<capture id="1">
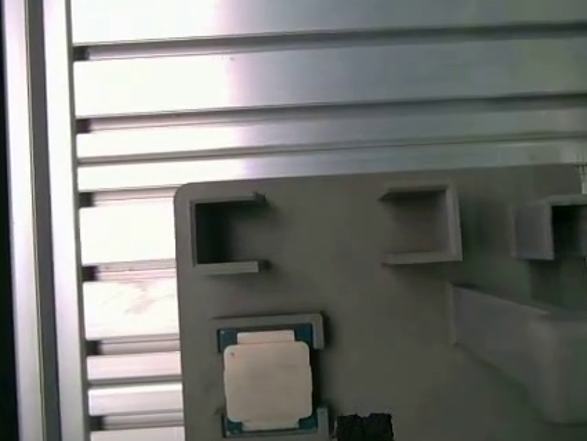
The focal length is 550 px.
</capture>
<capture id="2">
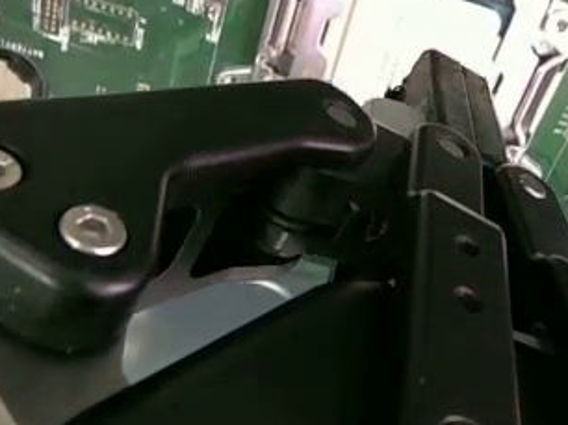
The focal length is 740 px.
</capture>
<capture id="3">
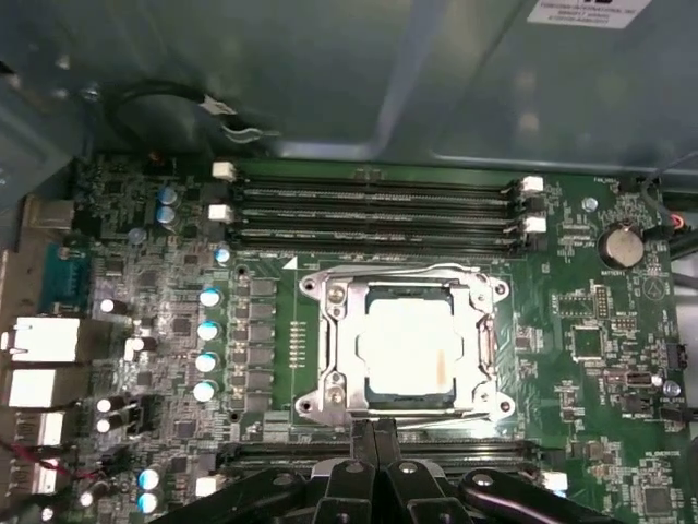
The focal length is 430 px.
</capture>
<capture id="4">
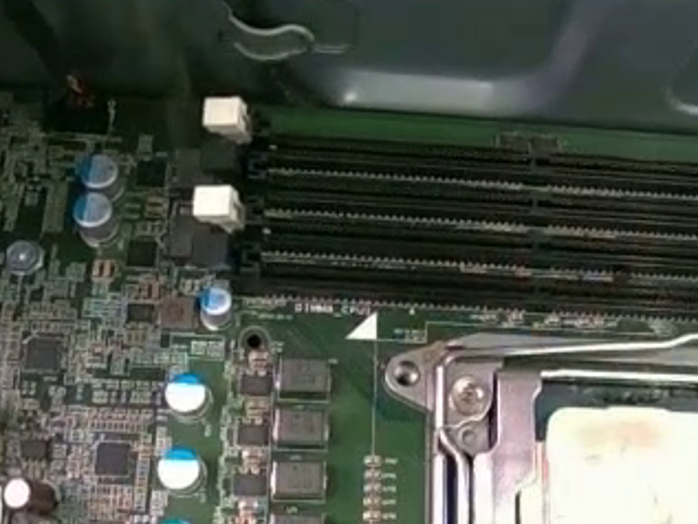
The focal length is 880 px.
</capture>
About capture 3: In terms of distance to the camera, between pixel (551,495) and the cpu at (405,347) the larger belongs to the cpu at (405,347).
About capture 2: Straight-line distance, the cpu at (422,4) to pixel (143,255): 13.7 centimetres.
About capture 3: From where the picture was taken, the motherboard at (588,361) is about 21.6 centimetres away.
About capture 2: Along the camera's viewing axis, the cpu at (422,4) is 19.0 centimetres out.
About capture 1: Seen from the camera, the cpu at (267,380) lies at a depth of 27.1 centimetres.
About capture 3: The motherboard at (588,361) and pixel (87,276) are 24.7 centimetres apart.
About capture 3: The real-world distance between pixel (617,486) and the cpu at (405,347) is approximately 12.5 centimetres.
